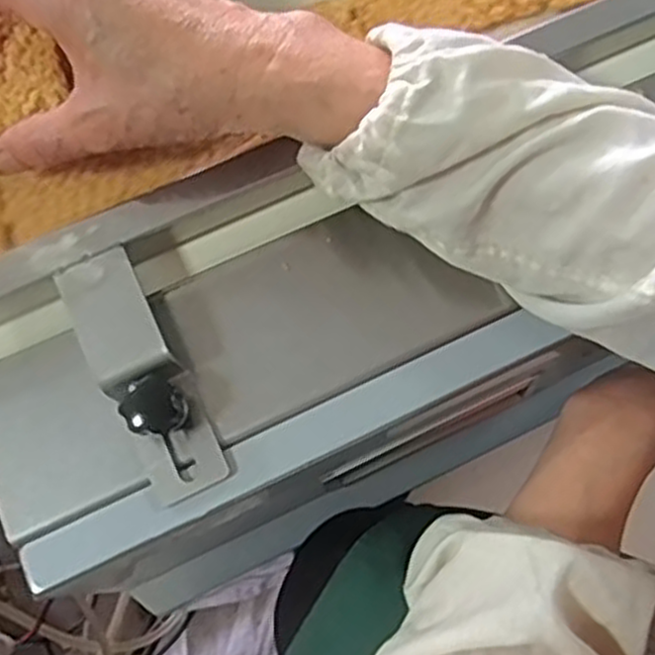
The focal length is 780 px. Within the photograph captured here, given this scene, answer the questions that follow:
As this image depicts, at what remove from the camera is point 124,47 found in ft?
0.978

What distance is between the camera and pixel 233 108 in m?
0.300

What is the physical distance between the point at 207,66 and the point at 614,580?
243mm

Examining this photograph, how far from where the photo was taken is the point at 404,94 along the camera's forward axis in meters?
0.273

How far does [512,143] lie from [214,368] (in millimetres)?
153

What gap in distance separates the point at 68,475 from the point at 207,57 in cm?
17.4

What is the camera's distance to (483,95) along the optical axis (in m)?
0.270

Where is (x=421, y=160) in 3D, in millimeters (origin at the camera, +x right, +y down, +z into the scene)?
(35, -60, 278)

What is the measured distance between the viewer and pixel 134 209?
35.8 cm

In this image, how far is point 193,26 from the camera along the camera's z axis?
0.297 m

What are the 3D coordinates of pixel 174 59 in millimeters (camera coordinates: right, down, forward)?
(-55, -99, 296)

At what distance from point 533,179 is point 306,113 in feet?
0.290

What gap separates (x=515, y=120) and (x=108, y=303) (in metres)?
0.175

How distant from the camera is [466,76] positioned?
27.0cm

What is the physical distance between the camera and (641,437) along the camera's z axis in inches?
12.89

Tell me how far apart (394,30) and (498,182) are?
76 millimetres

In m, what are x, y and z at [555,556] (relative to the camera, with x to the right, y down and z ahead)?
(0.084, 0.084, 0.277)

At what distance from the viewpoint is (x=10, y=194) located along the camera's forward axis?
35.5 centimetres
